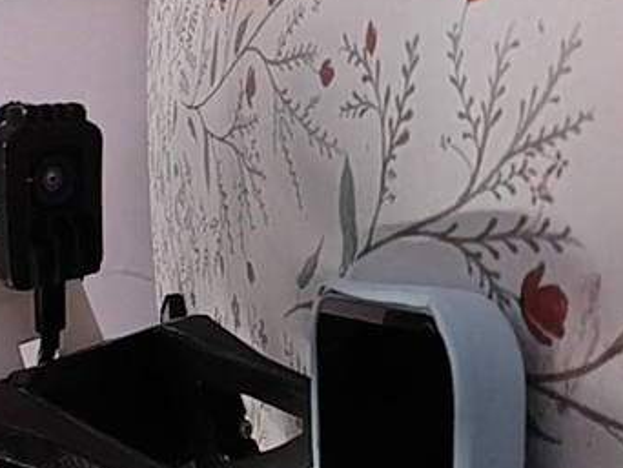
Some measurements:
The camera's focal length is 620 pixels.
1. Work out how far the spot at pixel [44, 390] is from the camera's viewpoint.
Depth: 6 in.
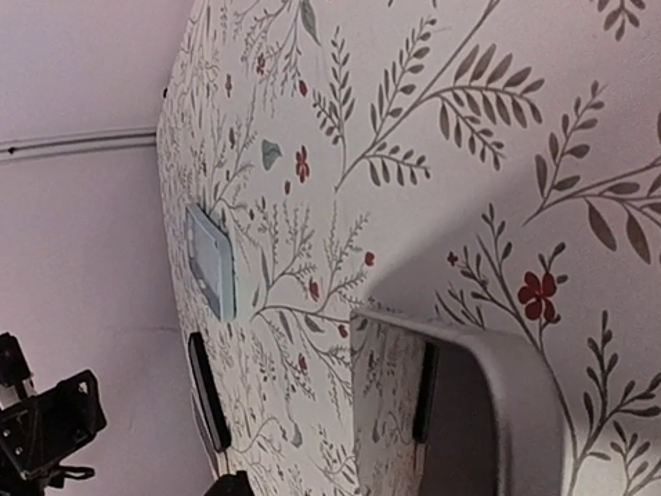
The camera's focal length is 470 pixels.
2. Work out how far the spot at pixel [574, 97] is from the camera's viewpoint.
Depth: 4 in.
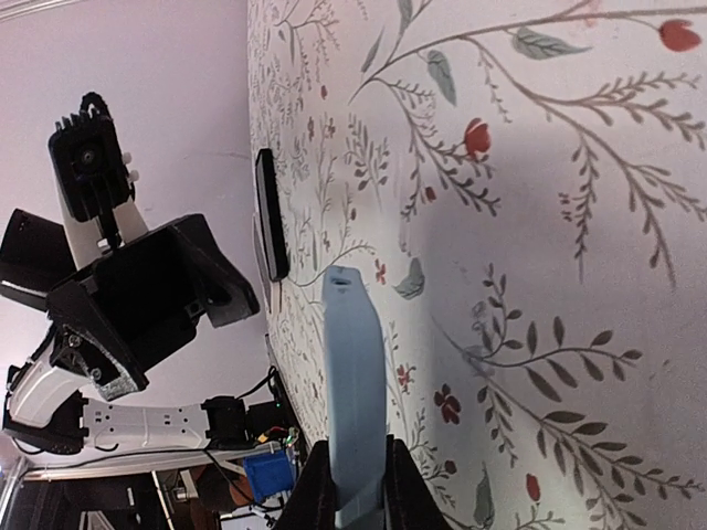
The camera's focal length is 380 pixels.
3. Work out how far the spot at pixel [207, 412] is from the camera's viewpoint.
Depth: 21 in.
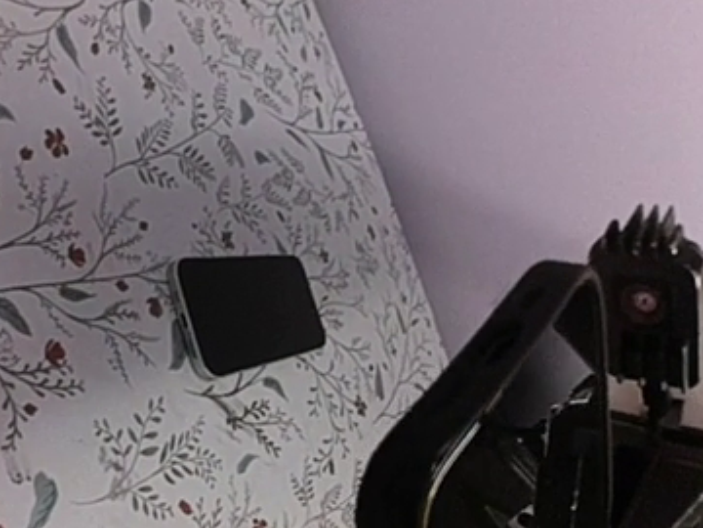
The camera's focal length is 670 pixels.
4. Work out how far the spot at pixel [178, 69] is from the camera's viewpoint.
Depth: 17 in.
